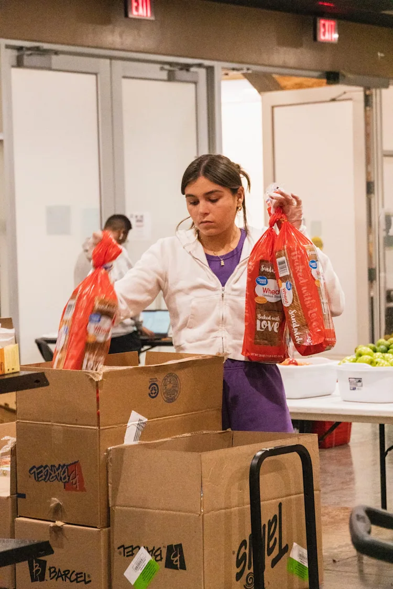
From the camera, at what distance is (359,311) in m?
13.0

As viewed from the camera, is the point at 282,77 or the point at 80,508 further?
the point at 282,77

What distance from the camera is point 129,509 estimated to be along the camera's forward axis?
141 inches

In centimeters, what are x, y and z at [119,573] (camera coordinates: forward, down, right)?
(363, 71, -20)

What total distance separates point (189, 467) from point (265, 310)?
75 cm

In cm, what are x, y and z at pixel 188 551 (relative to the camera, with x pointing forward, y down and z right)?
(343, 62, -2)

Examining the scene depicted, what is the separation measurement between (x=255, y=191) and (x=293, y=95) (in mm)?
3601

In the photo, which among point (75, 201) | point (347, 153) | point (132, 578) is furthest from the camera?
point (347, 153)

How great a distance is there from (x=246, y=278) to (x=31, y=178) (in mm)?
5850

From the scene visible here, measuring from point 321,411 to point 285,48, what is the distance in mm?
6543

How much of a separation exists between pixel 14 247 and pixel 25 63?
4.10ft

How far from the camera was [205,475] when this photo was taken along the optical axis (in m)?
3.38

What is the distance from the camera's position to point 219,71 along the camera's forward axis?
1113 centimetres

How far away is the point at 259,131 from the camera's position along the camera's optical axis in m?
17.1

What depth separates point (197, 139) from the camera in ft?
36.8

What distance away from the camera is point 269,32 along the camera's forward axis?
11.4m

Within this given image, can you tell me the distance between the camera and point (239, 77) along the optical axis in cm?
1499

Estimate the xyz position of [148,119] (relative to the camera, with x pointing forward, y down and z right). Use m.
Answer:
(10.82, -1.33, -0.37)

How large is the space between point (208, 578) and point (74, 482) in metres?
0.49

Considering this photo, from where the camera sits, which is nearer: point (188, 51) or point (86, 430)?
point (86, 430)

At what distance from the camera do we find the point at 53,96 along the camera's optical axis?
10005 mm

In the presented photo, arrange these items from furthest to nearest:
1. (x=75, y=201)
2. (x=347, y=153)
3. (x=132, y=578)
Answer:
(x=347, y=153), (x=75, y=201), (x=132, y=578)

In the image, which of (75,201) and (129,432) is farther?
(75,201)
